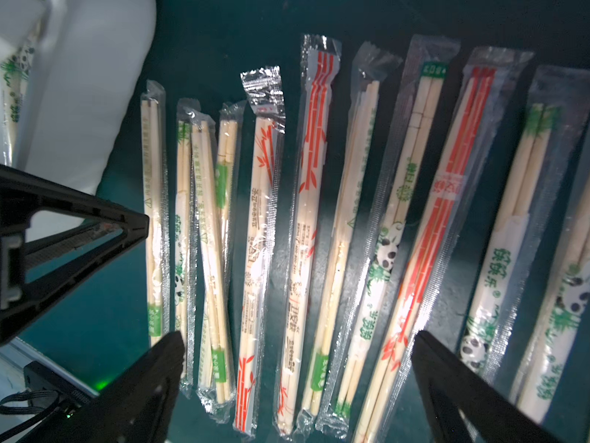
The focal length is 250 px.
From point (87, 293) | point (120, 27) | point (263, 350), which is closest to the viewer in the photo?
point (120, 27)

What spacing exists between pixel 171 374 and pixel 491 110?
0.17 m

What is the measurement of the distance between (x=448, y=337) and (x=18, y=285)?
0.20 meters

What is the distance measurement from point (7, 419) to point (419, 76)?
0.47m

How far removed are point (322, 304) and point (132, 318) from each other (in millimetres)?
182

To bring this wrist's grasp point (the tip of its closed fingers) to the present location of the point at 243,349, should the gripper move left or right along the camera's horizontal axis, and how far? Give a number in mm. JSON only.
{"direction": "left", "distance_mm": 38}

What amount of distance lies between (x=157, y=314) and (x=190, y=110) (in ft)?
0.52

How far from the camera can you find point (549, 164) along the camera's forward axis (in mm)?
108

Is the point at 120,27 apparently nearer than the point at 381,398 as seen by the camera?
Yes

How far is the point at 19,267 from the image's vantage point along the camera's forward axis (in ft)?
0.31

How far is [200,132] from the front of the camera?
0.15m

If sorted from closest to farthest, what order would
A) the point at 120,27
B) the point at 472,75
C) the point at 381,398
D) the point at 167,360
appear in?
the point at 167,360, the point at 472,75, the point at 120,27, the point at 381,398

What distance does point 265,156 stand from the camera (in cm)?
15.0

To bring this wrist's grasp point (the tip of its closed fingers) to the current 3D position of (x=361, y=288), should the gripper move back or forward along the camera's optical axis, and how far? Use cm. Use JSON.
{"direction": "forward", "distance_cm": 5.2}

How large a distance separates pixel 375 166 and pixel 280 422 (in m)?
0.18

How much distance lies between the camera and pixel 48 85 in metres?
0.12

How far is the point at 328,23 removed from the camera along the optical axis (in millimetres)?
125

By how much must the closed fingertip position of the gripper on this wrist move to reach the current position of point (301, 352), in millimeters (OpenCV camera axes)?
(5, 35, 74)

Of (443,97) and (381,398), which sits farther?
(381,398)

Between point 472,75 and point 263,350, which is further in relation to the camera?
point 263,350

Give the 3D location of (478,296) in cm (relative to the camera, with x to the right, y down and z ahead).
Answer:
(9.3, 3.6, 12.9)

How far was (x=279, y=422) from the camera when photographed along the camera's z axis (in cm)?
19.0

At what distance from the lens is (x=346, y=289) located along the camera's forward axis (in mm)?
152

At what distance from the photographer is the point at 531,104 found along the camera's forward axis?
0.11 m

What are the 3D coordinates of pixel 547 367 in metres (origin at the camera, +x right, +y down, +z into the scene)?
(0.123, 0.066, 0.125)

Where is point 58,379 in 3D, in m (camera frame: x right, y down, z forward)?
(-0.272, 0.169, 0.290)

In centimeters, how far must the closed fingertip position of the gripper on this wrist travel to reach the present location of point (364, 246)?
7.0
